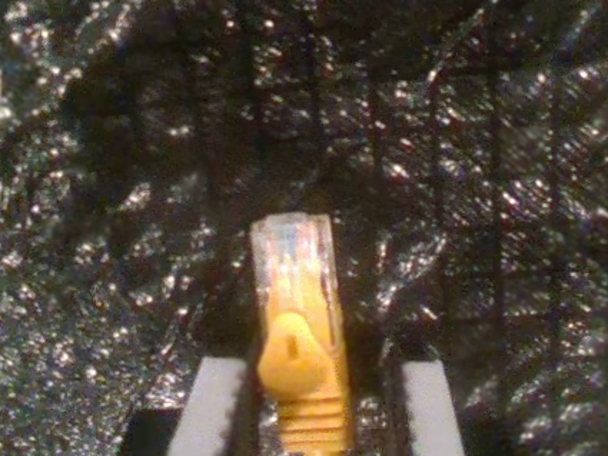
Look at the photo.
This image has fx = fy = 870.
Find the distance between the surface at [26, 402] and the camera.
15.0 cm

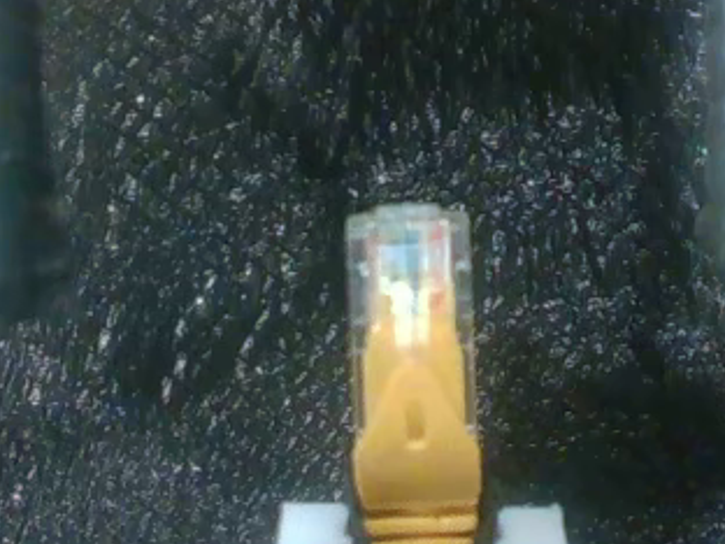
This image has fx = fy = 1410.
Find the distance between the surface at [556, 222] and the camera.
43.8 cm

